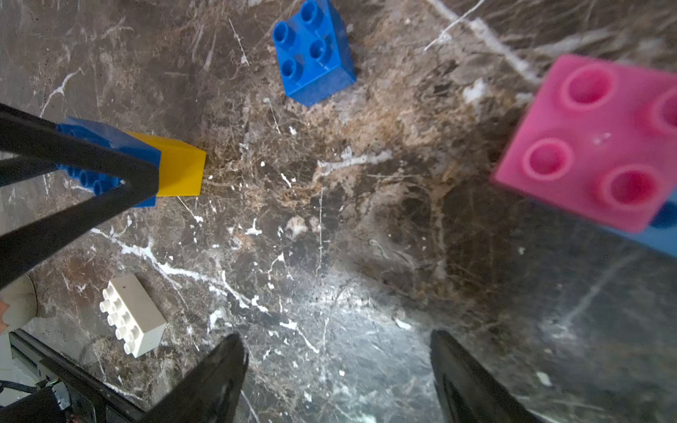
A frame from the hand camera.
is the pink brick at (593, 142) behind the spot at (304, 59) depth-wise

No

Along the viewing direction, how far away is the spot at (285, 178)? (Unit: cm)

14.5

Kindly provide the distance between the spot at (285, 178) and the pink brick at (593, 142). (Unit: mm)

128

